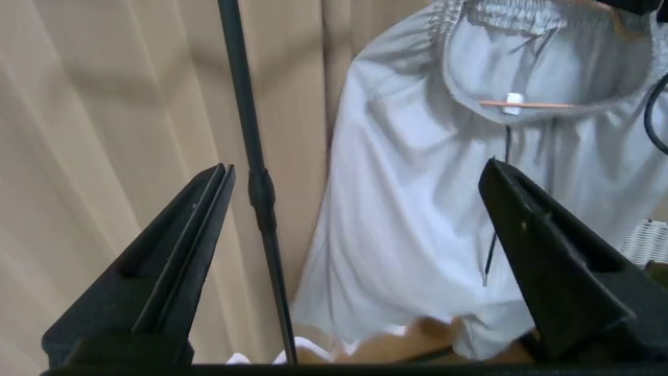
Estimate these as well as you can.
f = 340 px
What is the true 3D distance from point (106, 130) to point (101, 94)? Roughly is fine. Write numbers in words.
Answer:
Six centimetres
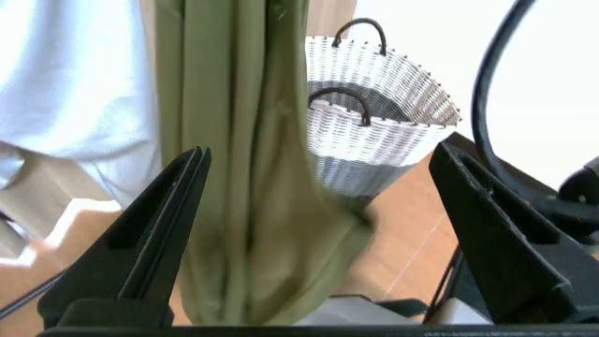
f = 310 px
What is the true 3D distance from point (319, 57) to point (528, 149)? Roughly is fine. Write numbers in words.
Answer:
Eighty-six centimetres
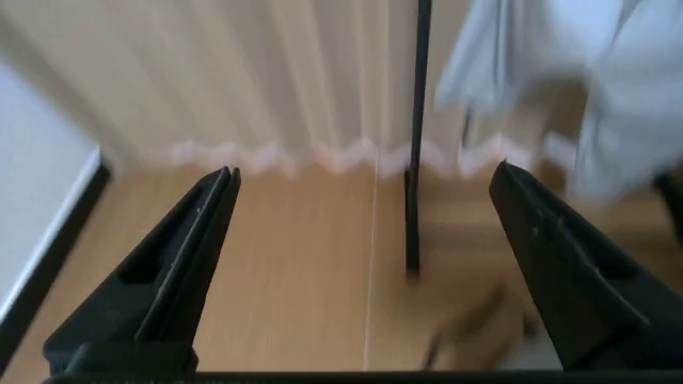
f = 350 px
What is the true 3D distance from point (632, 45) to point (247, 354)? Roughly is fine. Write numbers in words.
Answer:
One hundred ten centimetres
